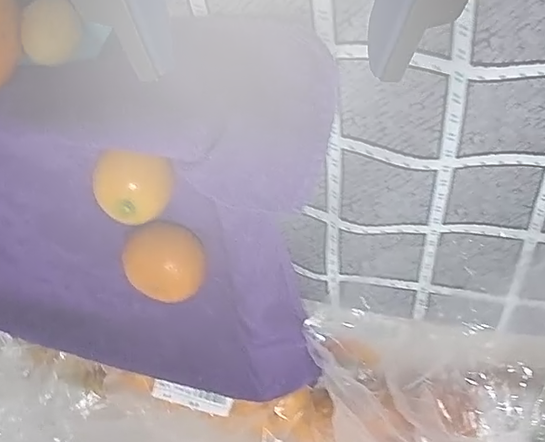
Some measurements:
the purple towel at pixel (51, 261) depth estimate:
12.2 inches
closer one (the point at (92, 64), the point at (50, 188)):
the point at (92, 64)
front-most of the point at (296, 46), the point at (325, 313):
the point at (296, 46)
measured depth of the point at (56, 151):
8.9 inches
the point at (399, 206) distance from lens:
7.8 inches
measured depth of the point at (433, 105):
6.3 inches
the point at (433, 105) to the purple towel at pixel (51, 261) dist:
9.9 inches
